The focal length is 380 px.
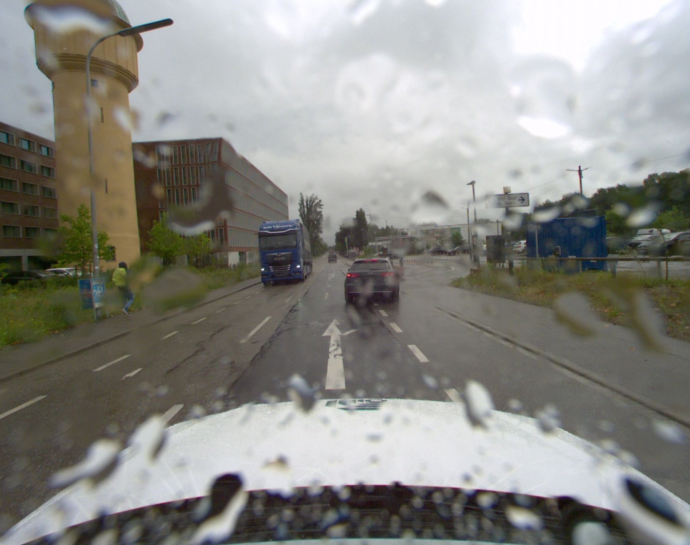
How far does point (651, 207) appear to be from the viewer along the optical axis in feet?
28.6

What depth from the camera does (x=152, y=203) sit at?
200ft

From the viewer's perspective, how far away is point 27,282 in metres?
21.3

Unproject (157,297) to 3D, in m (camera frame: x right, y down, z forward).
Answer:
(-7.88, 1.01, 16.14)

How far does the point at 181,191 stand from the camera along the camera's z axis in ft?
200

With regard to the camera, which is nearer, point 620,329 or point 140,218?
point 620,329

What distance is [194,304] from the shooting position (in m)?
14.8

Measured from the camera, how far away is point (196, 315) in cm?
1184

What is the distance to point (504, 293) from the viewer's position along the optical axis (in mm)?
11390

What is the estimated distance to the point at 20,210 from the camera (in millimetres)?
51092

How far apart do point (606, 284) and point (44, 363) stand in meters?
11.8

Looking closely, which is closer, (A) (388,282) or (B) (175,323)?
(B) (175,323)

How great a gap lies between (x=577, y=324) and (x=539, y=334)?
39.6 inches

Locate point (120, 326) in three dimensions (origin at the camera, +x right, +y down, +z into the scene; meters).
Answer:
(-5.89, 1.40, 10.09)

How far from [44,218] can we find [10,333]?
5960 cm

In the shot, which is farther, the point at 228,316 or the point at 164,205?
the point at 164,205

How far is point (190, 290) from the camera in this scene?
19357 millimetres

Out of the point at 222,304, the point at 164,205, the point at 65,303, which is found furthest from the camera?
the point at 164,205

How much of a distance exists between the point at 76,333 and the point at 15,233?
55233 mm

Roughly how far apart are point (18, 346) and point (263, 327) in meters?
5.36

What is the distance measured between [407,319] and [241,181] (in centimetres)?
6747

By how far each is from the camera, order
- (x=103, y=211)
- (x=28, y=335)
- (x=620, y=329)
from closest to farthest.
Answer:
(x=620, y=329) < (x=28, y=335) < (x=103, y=211)

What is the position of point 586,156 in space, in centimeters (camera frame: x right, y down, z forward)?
(822, -392, 1253)
